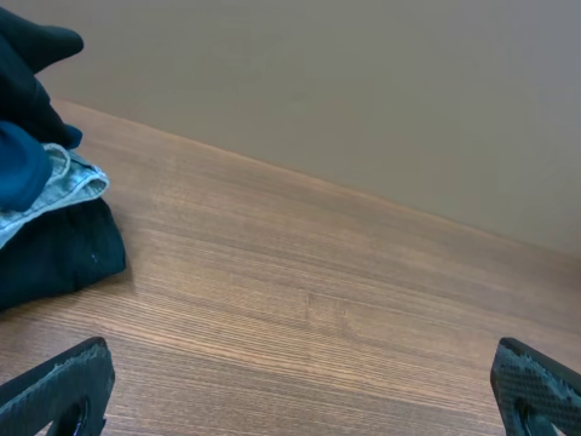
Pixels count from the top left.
- Compute the depth of the surface at x=494, y=46 in camera coordinates. In m, please. Return JSON.
- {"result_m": 0.513}
- I need to know which is nearer the camera, the surface at x=28, y=319 or the surface at x=38, y=417. Return JSON.
- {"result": "surface at x=38, y=417"}
- Report the depth value at the surface at x=275, y=76. In m, please. Return JSON.
- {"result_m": 0.545}
- I need to know: is the surface at x=15, y=109 over 0.1 metres from the camera? Return JSON.
- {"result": true}
